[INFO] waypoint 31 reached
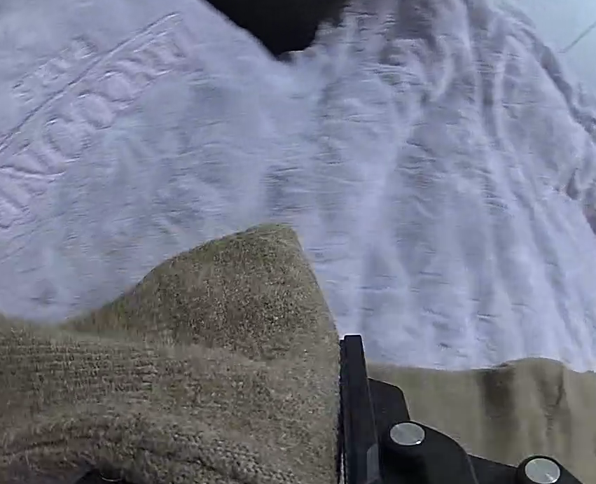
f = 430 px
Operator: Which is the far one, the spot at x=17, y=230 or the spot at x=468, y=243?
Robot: the spot at x=468, y=243
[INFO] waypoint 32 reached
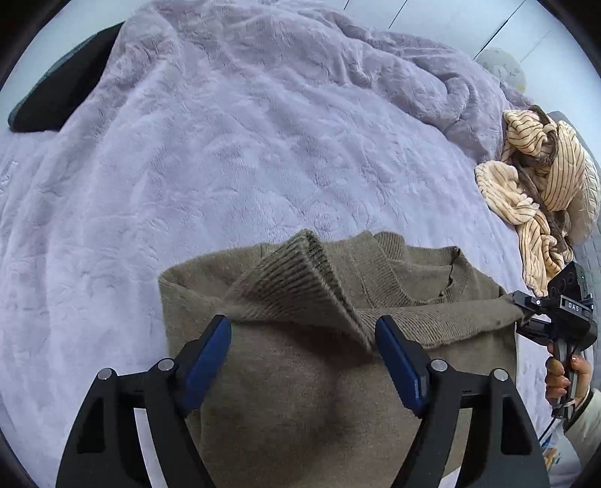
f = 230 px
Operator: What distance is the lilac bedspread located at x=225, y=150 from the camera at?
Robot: 18.5 centimeters
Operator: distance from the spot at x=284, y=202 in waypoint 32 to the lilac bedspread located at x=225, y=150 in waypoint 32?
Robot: 7.4 centimeters
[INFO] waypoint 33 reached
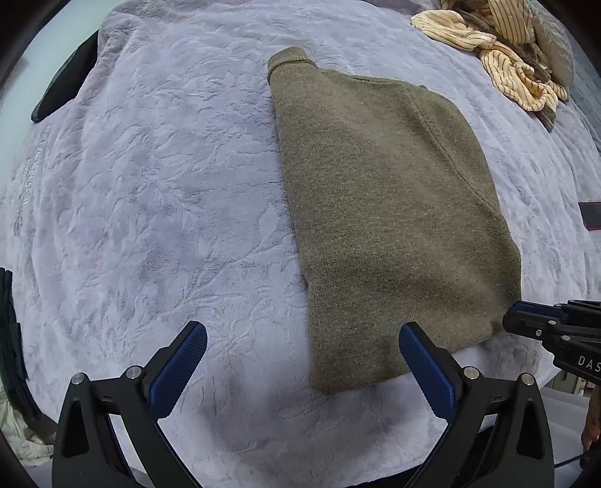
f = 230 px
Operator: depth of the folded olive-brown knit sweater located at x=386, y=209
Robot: 15.2 centimeters
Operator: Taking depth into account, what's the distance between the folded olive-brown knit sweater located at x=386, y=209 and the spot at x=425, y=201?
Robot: 3.7 centimeters
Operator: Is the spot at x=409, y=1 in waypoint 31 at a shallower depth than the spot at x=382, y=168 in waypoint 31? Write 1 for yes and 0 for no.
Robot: 0
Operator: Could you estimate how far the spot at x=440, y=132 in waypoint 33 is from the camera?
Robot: 16.7 centimeters
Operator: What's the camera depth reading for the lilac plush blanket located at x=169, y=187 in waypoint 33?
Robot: 17.4 centimeters
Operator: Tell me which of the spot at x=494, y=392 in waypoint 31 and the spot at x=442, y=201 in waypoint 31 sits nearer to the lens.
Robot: the spot at x=494, y=392 in waypoint 31
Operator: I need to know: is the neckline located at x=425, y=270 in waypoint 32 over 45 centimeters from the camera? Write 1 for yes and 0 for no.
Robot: 0
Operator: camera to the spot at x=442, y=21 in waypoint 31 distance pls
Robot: 35.2 centimeters
